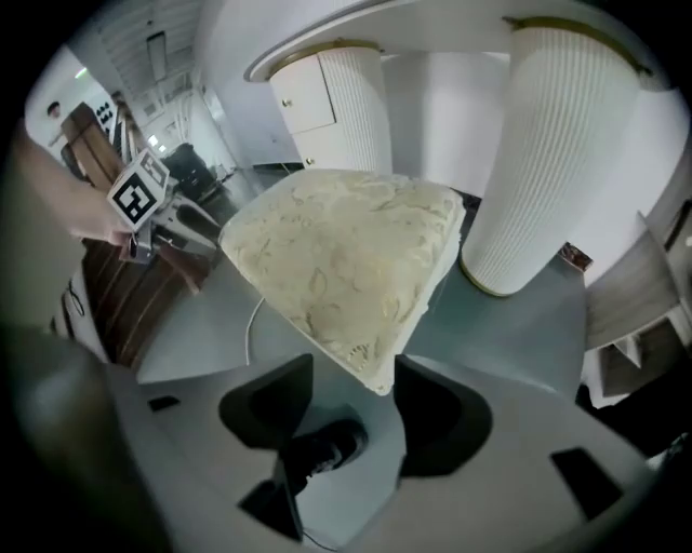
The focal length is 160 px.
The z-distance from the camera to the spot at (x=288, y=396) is eight centimetres.
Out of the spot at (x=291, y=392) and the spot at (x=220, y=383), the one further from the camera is the spot at (x=291, y=392).
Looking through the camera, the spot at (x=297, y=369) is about eight centimetres away.
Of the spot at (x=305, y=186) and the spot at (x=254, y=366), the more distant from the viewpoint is the spot at (x=305, y=186).
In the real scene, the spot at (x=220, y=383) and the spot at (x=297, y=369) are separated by four centimetres, point to point.
